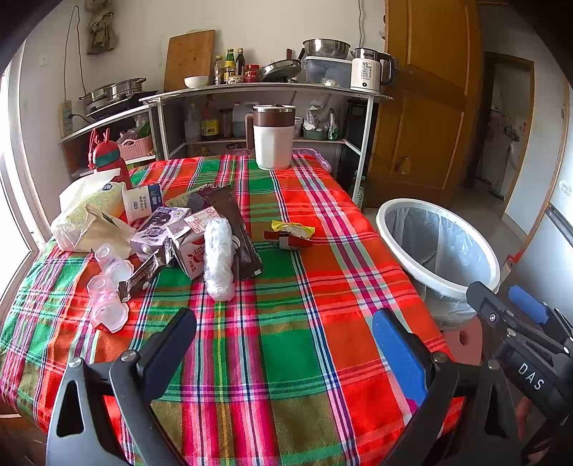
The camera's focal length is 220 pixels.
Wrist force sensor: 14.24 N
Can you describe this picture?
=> A black two-part gripper is held in front of a table with a plaid cloth and assorted packages on it, with a lined white bin to the right and kitchen shelves behind.
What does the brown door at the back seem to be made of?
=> Wood
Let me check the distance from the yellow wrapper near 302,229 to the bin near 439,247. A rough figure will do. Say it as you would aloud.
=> Thirty-three centimetres
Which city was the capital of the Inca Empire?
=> Cusco
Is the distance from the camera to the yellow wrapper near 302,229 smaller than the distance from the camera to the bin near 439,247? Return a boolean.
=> True
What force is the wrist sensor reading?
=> The wrist sensor reads 14.24 N.
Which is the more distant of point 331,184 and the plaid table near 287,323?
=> Point 331,184
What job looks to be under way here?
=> It looks like items on the table are being cleared into the bin.
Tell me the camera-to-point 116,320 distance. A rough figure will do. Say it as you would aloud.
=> Sixteen centimetres
